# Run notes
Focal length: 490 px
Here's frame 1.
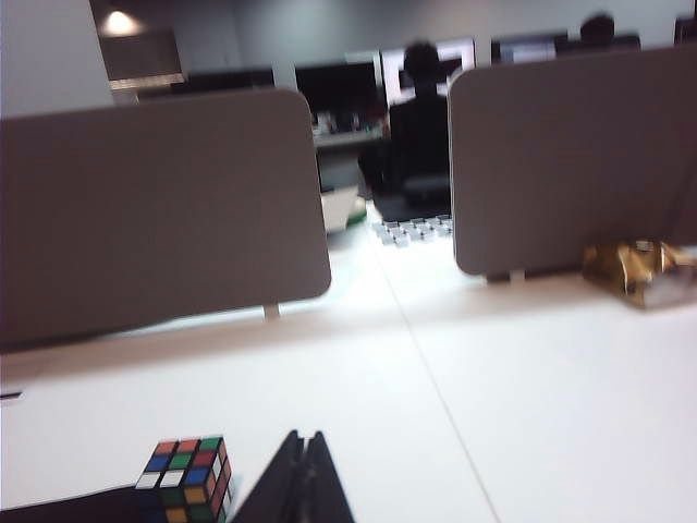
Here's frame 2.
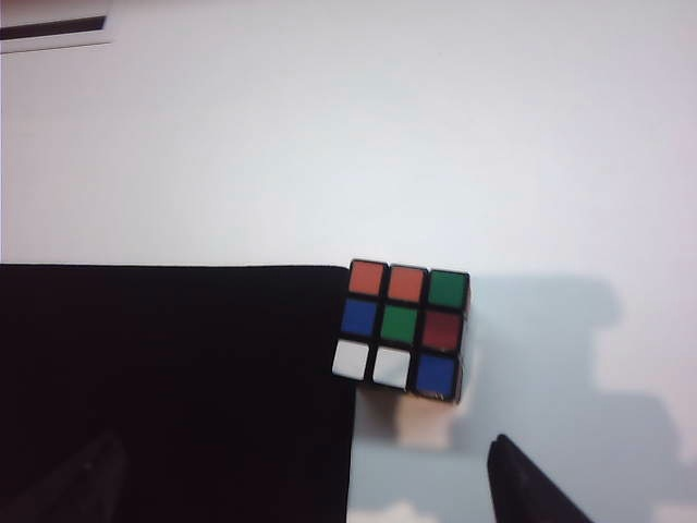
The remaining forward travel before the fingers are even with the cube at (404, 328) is 116 millimetres.
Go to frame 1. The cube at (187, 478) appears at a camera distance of 387 millimetres.
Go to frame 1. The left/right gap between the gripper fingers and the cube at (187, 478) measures 125 millimetres left.
